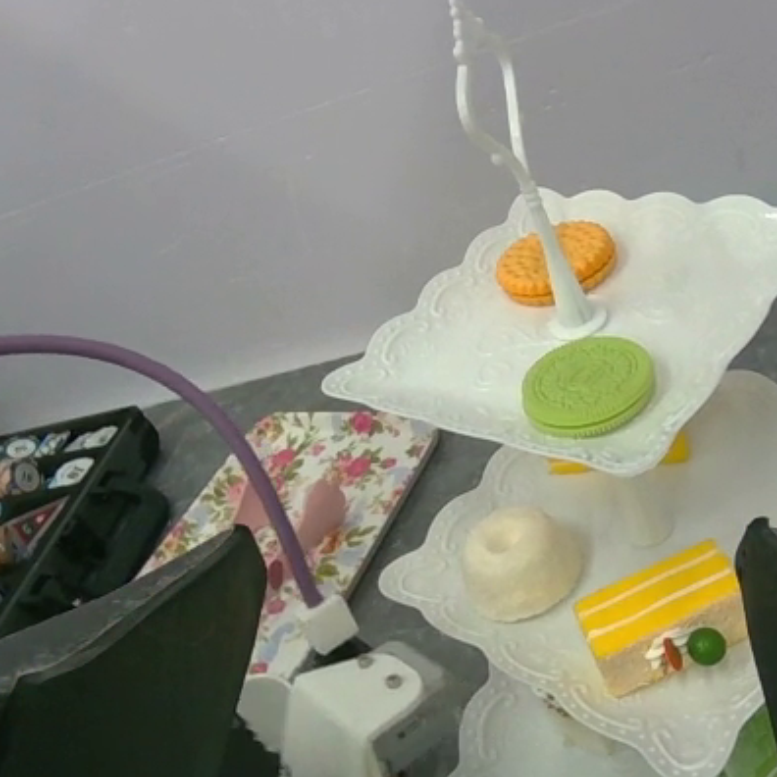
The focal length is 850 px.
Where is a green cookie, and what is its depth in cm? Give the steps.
Location: (589, 383)
Edge pixels: (522, 387), (654, 387)
Size in the image = 654 − 522 = 132 px
True size ≈ 4.5 cm
Depth = focal length × true size / size in the image = 850 × 4.5 / 132 = 29.0 cm
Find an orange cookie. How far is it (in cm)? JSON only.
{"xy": [520, 271], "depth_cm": 33.8}
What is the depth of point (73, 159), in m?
0.794
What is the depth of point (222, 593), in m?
0.124
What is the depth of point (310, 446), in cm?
77.4
